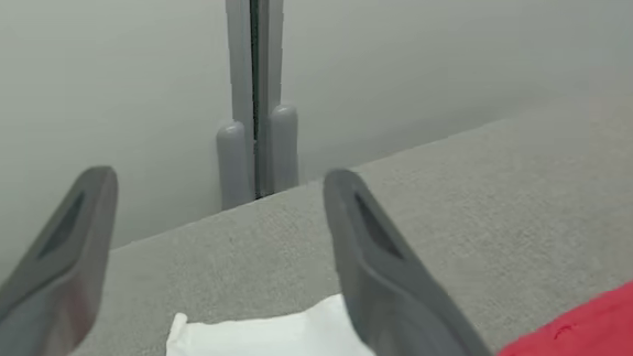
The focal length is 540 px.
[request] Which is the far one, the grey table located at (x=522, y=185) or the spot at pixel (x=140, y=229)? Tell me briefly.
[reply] Looks like the spot at pixel (x=140, y=229).
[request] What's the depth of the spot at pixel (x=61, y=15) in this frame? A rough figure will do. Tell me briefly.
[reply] Around 19 inches.
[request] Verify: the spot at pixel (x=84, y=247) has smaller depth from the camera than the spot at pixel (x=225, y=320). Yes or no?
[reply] Yes.
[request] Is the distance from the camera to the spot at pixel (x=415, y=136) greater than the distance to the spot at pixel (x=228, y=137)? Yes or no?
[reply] Yes.
